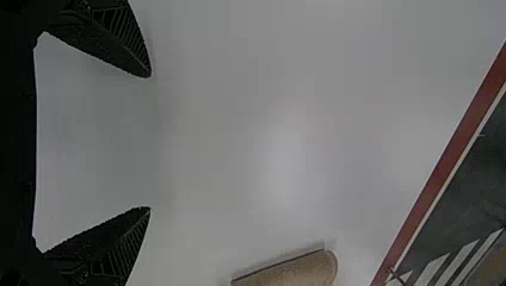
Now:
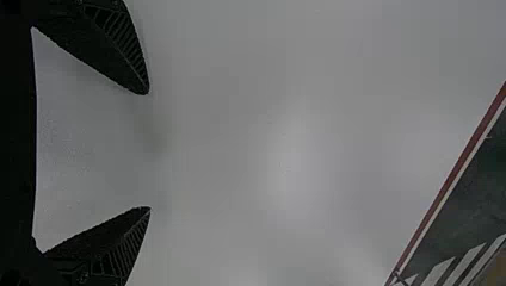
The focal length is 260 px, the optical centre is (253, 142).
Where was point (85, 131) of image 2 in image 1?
[86, 125]
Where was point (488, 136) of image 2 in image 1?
[481, 134]
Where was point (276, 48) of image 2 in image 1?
[263, 49]
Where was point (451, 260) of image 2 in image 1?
[445, 256]
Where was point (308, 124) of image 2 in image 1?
[295, 120]
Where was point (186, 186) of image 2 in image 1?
[181, 177]
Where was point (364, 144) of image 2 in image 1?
[350, 139]
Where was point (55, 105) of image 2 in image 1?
[59, 101]
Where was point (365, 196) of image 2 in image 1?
[353, 189]
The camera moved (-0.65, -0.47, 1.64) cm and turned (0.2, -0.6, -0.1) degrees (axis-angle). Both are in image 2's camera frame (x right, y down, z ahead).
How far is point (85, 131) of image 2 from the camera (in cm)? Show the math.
In image 1: (86, 125)
Lens distortion: small
With the camera's turn undone = (86, 125) rotated by (-0.2, 0.6, 0.1) degrees = (90, 126)
Disparity in x = 90 - 85 = 5 px, too small to triangulate
Depth by eye ≈ 17.0 cm
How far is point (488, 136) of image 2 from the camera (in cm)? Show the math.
In image 1: (481, 134)
Lens distortion: small
With the camera's turn undone = (481, 134) rotated by (-0.2, 0.6, 0.1) degrees = (486, 135)
Disparity in x = 486 - 488 = -2 px, too small to triangulate
Depth by eye ≈ 239.9 cm
